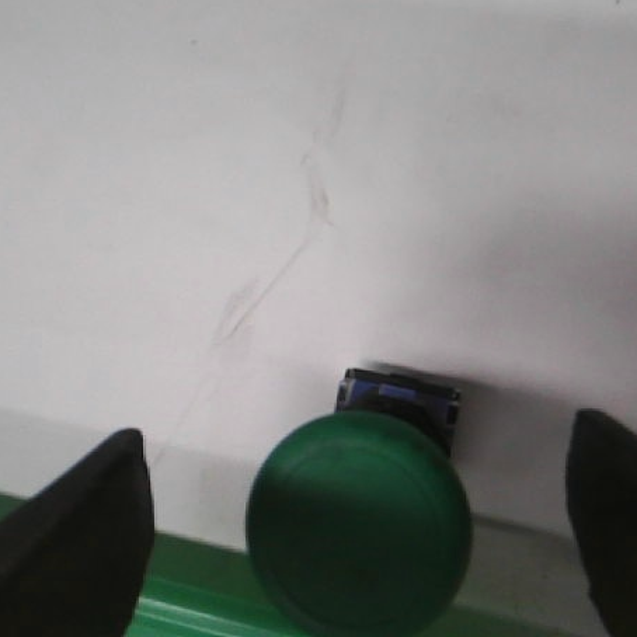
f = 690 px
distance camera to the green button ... 12 cm
